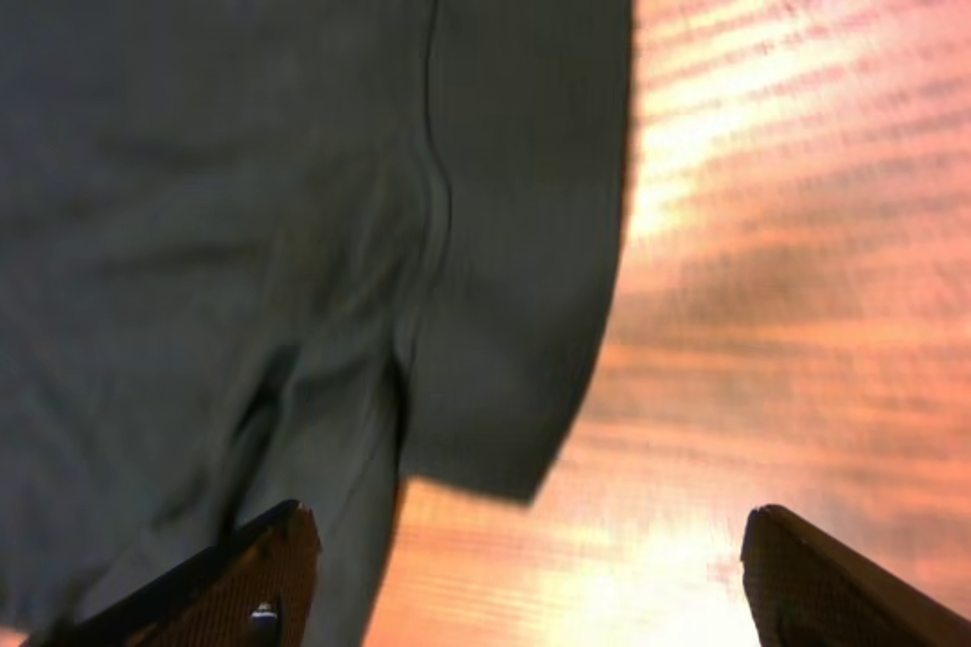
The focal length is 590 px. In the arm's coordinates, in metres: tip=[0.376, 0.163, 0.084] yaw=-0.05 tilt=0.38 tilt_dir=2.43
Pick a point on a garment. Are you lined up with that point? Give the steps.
Garment: pixel (292, 187)
Where the gripper would land: (621, 378)
Offset right in the image: about -0.121 m
Offset up in the image: about 0.058 m
Image right, in the arm's axes = (cos(yaw), sin(yaw)) = (cos(-0.05), sin(-0.05)) = (0.999, -0.050)
Image up, in the arm's axes = (-sin(yaw), cos(yaw)) = (0.050, 0.999)
Move = offset right * image right + offset up * image up = -0.121 * (0.999, -0.050) + 0.058 * (0.050, 0.999) = (-0.118, 0.064) m
Target = tip + move = (0.376, 0.163) + (-0.118, 0.064) = (0.258, 0.227) m
Distance to move = sqrt((-0.118)^2 + 0.064^2) = 0.134 m
Lined up (within 0.02 m)? 0.134 >= 0.02, so no
